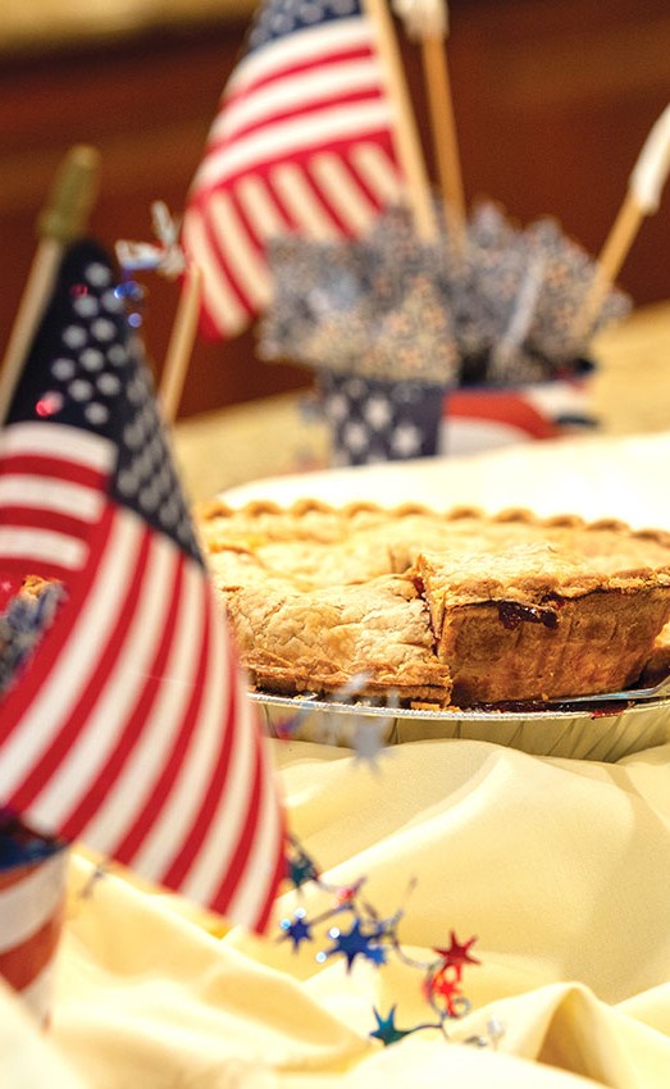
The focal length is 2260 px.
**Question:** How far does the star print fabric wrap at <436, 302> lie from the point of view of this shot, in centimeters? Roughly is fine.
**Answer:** Approximately 102 cm.

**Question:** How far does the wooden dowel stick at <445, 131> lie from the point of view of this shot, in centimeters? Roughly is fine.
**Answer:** Approximately 119 cm.

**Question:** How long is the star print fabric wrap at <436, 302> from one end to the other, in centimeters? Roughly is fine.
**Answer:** Approximately 17 cm.

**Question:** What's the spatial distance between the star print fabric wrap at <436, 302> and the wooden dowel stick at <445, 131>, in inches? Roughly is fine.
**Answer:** Approximately 8 in.

